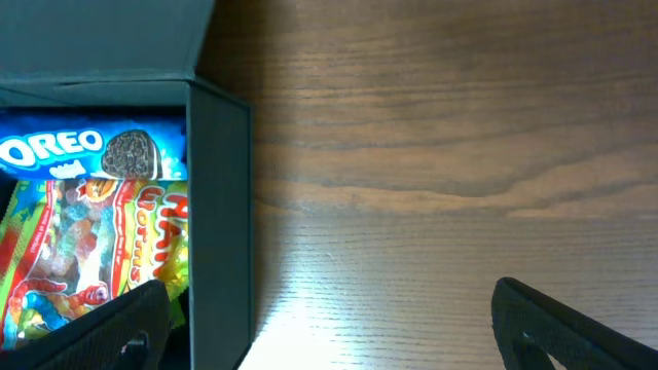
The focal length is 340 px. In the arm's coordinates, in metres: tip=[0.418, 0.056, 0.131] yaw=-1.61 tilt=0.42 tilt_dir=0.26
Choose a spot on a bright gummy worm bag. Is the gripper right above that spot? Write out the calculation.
Bright gummy worm bag: pixel (95, 231)
Where the gripper would land: (353, 227)
Gap right in the picture ≈ -0.180 m
Gap up in the picture ≈ -0.004 m
Picture right, in the arm's axes = (cos(yaw), sin(yaw)) = (cos(-1.61), sin(-1.61)) = (-0.039, -0.999)
Picture up, in the arm's axes = (-sin(yaw), cos(yaw)) = (0.999, -0.039)
Move = gap right · picture right + gap up · picture up = -0.180 · (-0.039, -0.999) + (-0.004) · (0.999, -0.039) = (0.003, 0.180) m
Target = tip + move = (0.418, 0.056) + (0.003, 0.180) = (0.421, 0.236) m
Length of the move = √(0.003² + 0.180²) = 0.180 m
Lined up (within 0.02 m)? 0.180 ≥ 0.02, so no
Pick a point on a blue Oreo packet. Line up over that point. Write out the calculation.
Blue Oreo packet: pixel (60, 144)
Where the gripper would land: (353, 227)
Gap right in the picture ≈ -0.187 m
Gap up in the picture ≈ 0.056 m
Picture right, in the arm's axes = (cos(yaw), sin(yaw)) = (cos(-1.61), sin(-1.61)) = (-0.039, -0.999)
Picture up, in the arm's axes = (-sin(yaw), cos(yaw)) = (0.999, -0.039)
Move = gap right · picture right + gap up · picture up = -0.187 · (-0.039, -0.999) + 0.056 · (0.999, -0.039) = (0.063, 0.185) m
Target = tip + move = (0.418, 0.056) + (0.063, 0.185) = (0.481, 0.241) m
Length of the move = √(0.063² + 0.185²) = 0.195 m
Already lined up (within 0.02 m)? 0.195 ≥ 0.02, so no
